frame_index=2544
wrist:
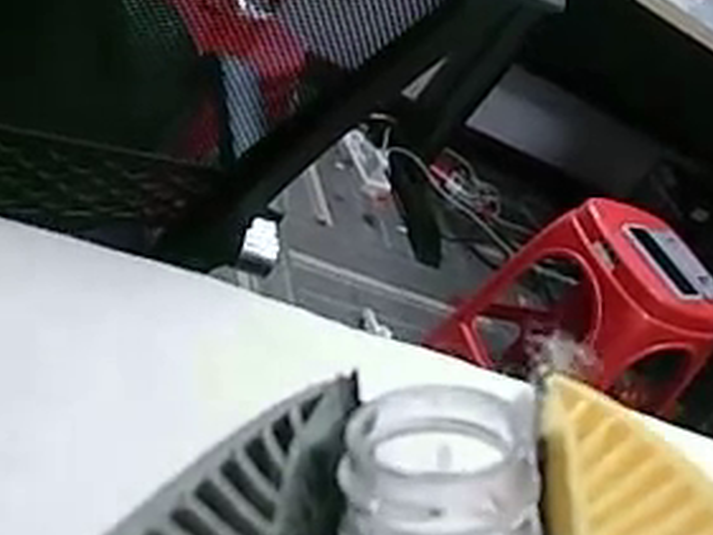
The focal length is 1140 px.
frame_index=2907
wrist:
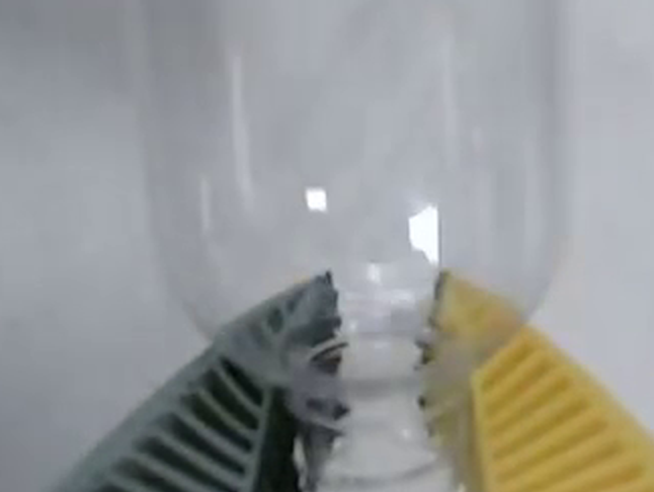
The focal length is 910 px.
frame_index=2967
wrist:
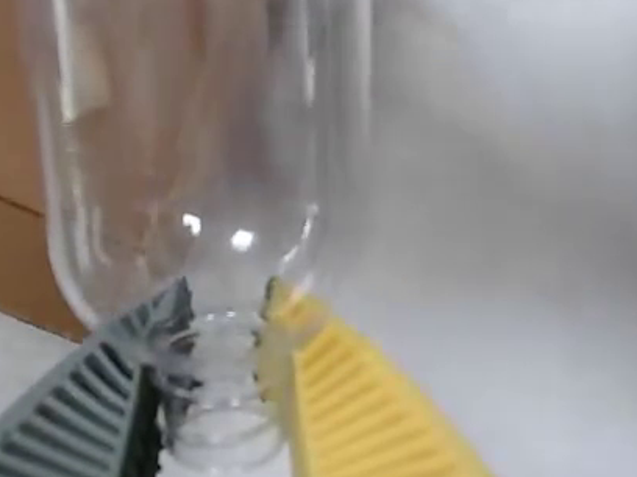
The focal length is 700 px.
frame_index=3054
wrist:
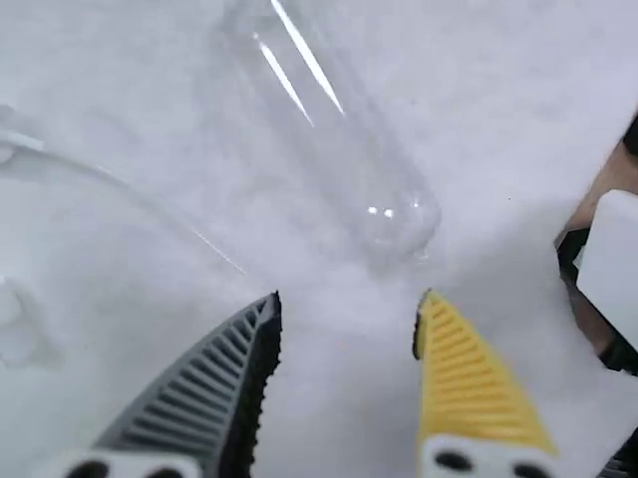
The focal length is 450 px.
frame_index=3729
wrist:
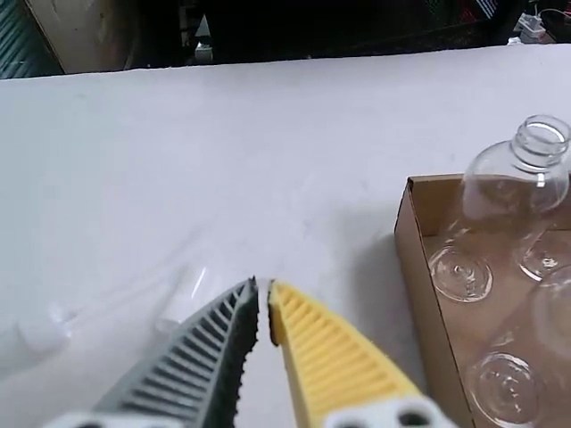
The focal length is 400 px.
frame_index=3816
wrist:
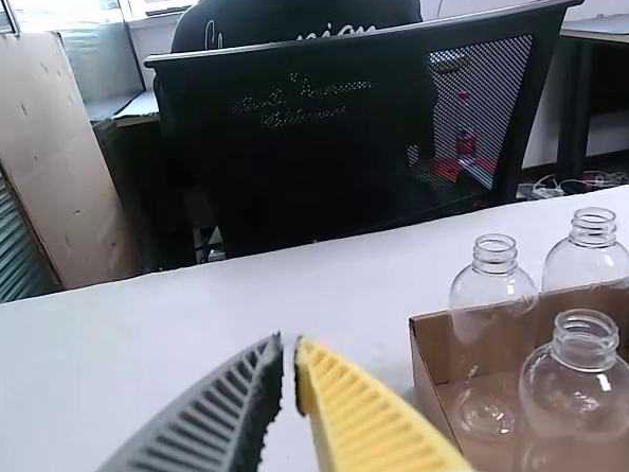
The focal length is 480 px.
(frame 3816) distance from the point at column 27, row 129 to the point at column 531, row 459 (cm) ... 142
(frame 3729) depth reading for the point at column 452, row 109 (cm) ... 37
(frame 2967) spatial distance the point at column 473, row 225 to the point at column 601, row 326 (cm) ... 4
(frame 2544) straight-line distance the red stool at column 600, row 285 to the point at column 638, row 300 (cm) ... 8
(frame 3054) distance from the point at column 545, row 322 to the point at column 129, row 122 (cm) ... 21
